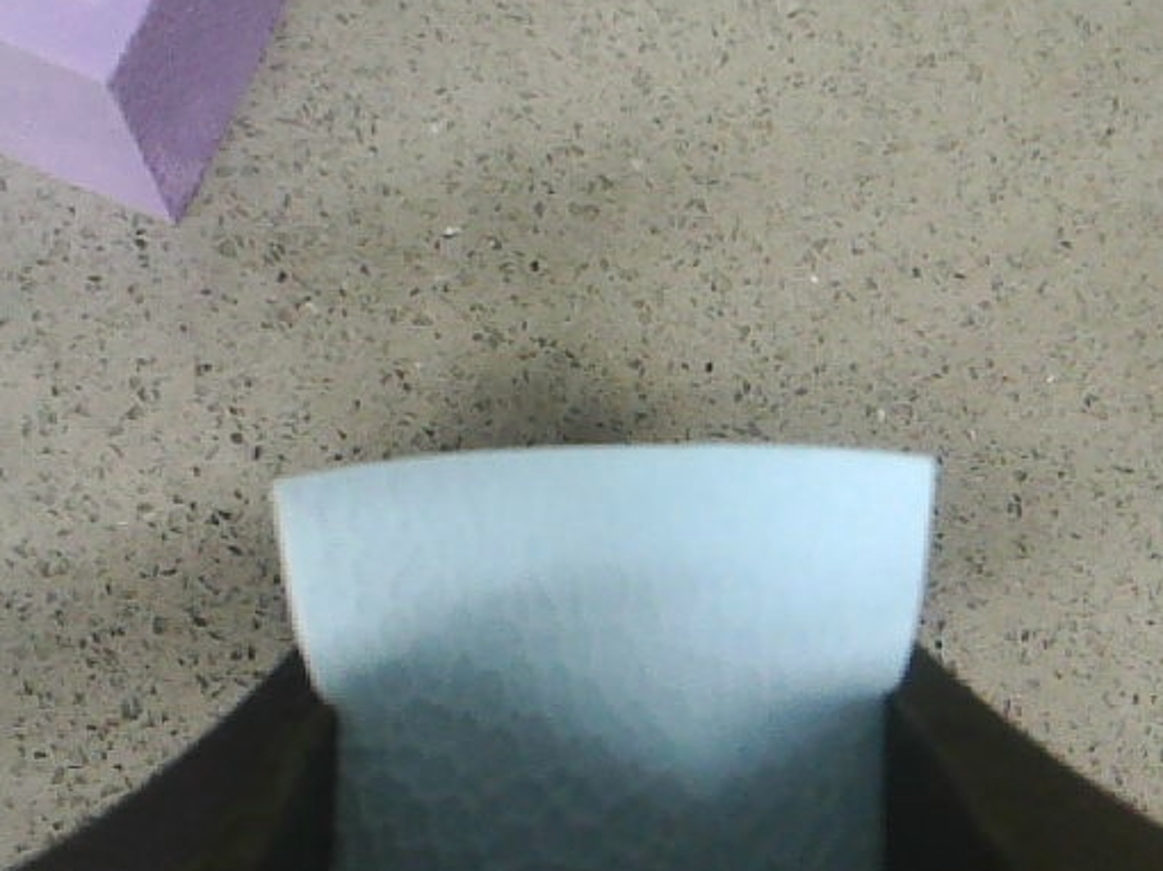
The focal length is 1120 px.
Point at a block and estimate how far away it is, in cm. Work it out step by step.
Location: (603, 623)
Endpoints: (340, 738), (883, 738)
Apparent size = 883 - 340 = 543 px
True size ≈ 4.7 cm
Distance from the camera = focal length · true size / apparent size = 1120 · 4.7 / 543 = 9.7 cm
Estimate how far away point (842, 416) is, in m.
0.259
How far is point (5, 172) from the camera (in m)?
0.235
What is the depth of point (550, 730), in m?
0.096
